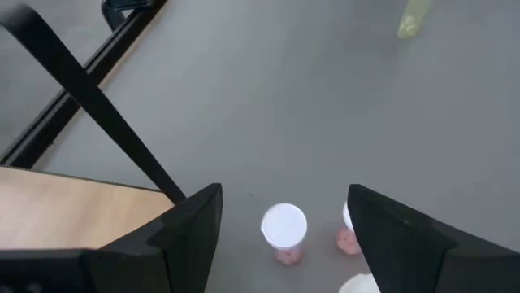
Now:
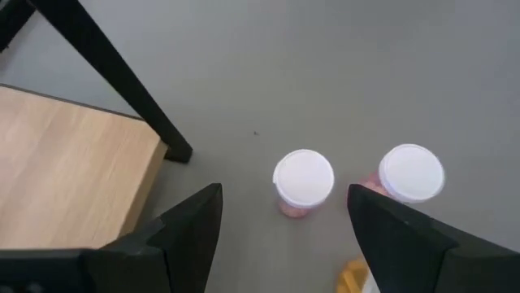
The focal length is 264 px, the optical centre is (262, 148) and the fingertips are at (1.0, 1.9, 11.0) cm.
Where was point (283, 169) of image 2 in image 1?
[266, 219]
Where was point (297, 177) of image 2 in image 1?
[279, 225]
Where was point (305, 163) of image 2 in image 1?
[284, 214]
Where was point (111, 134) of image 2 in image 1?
[138, 205]
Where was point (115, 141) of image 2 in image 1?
[141, 210]
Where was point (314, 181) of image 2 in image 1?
[291, 227]
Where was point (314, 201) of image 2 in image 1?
[294, 242]
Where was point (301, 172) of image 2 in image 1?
[282, 221]
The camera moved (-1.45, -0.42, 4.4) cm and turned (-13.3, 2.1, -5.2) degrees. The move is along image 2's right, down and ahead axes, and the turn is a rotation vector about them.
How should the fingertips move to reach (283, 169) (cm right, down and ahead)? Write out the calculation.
In image 1: (266, 219)
Lens distortion: small
With the camera's turn undone = (266, 219) rotated by (13.3, -2.1, 5.2) degrees = (253, 156)
Parallax in x = 253 - 283 = -30 px
Pixels from centre = 253 - 262 = -9 px
Depth = (focal length * move right - pixels from centre * move ahead) / parallax = (264 * (-1.45) - (-9) * 4.4) / (-30) = (-382.8 - (-39.6)) / (-30) = -343.2 / (-30) = 11.4 cm
Right of the camera = (x - centre x) * depth / focal length = (283 - 262) * 11.4 / 264 = 0.9 cm
Down from the camera = (y - centre y) * depth / focal length = (169 - 148) * 11.4 / 264 = 0.9 cm
Offset = (right, down, depth) - fingertips = (0.9, 0.9, 11.4) - (1.0, 1.9, 11.0) = (-0.1, -1.0, 0.4) cm
Between the fingers? maybe
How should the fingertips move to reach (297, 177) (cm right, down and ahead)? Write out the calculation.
In image 1: (279, 225)
Lens distortion: small
With the camera's turn undone = (279, 225) rotated by (13.3, -2.1, 5.2) degrees = (265, 162)
Parallax in x = 265 - 297 = -32 px
Pixels from centre = 265 - 262 = 3 px
Depth = (focal length * move right - pixels from centre * move ahead) / parallax = (264 * (-1.45) - 3 * 4.4) / (-32) = (-382.8 - 13.2) / (-32) = -396 / (-32) = 12.4 cm
Right of the camera = (x - centre x) * depth / focal length = (297 - 262) * 12.4 / 264 = 1.6 cm
Down from the camera = (y - centre y) * depth / focal length = (177 - 148) * 12.4 / 264 = 1.4 cm
Offset = (right, down, depth) - fingertips = (1.6, 1.4, 12.4) - (1.0, 1.9, 11.0) = (0.6, -0.5, 1.4) cm
Between the fingers? no
